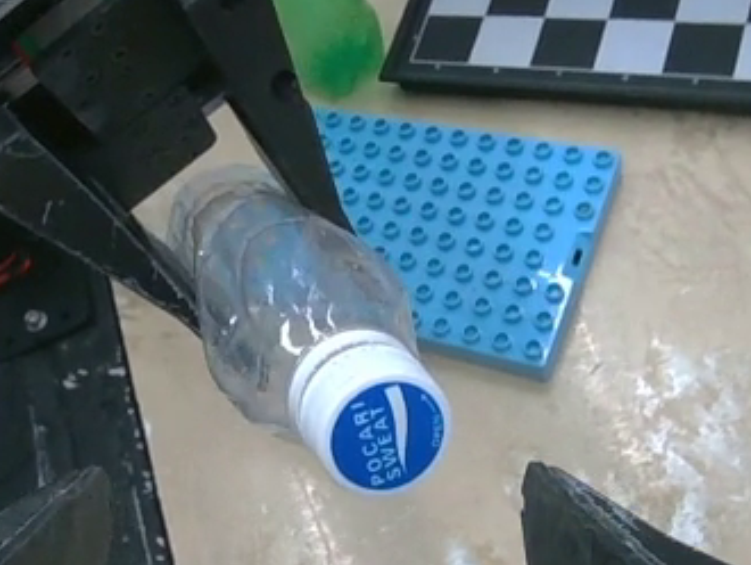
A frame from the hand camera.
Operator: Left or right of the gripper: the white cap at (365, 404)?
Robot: right
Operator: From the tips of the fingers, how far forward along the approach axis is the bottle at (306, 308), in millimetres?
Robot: 66 millimetres
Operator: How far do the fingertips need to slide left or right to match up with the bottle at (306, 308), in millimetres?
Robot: left: 2 millimetres
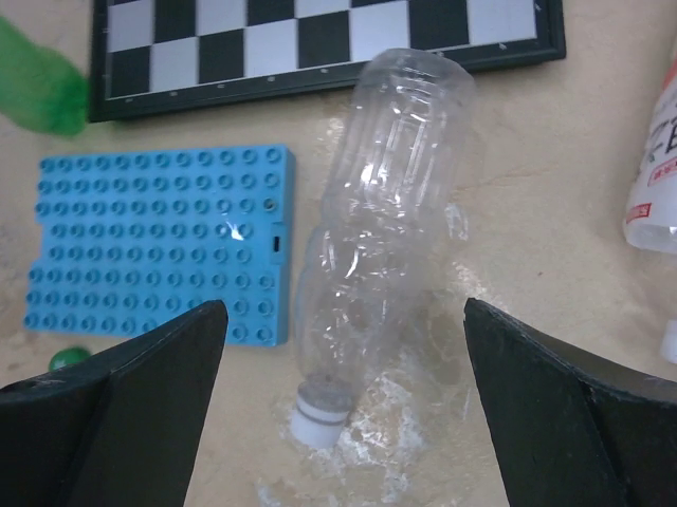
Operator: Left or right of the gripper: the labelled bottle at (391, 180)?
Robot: right
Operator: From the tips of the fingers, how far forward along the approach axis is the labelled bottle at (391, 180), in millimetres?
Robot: 86 millimetres
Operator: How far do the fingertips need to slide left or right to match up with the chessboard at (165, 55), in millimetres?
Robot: left: 124 millimetres
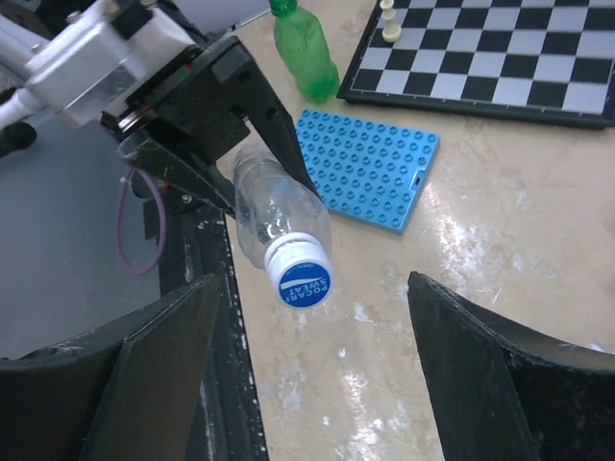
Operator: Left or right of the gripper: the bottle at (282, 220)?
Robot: left
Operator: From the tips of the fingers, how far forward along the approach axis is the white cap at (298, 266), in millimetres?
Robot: 16 millimetres
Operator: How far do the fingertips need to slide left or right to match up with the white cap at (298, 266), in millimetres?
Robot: left: 6 millimetres
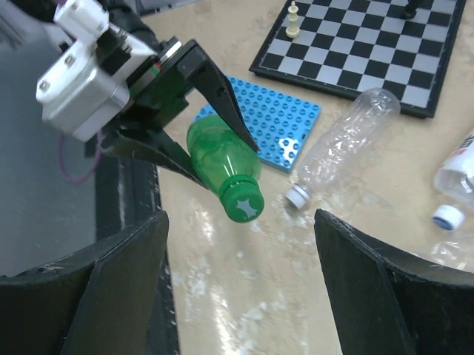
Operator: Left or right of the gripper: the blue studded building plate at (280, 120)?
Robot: right
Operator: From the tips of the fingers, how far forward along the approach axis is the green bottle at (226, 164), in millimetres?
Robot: 79 millimetres
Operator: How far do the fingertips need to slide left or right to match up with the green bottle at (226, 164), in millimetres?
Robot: left: 12 millimetres
